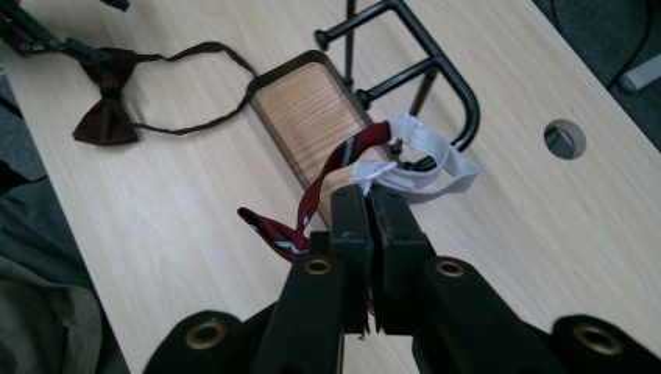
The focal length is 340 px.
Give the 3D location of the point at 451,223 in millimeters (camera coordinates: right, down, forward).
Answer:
(130, 39, 362)

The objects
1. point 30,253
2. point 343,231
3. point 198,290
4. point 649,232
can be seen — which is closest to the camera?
point 343,231

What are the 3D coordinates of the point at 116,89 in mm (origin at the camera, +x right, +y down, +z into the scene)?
(-226, -103, 356)

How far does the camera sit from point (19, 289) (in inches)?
15.10

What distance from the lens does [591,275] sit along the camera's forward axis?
352 millimetres

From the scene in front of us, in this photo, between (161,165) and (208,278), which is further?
(161,165)

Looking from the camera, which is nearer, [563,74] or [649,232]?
[649,232]

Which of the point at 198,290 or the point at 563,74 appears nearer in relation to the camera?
the point at 198,290

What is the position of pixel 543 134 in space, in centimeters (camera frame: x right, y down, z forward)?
(24.6, -6.0, 38.8)

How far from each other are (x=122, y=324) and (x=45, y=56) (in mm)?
322

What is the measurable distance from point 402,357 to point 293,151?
236 mm

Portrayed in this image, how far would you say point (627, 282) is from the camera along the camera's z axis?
1.148 ft

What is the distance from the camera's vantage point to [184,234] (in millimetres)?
351

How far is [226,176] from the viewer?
36.6cm

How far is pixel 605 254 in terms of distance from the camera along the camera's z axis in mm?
357

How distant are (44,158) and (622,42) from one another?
5.723ft

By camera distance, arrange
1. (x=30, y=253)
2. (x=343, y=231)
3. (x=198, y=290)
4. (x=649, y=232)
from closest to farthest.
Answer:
(x=343, y=231) → (x=198, y=290) → (x=649, y=232) → (x=30, y=253)

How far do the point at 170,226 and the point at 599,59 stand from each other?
155.2cm

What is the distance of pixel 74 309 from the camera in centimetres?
40.1

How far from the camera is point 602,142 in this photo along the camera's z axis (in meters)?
0.385

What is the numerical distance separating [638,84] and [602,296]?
1.229 meters

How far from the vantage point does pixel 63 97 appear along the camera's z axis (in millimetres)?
383

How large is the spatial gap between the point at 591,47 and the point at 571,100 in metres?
1.182
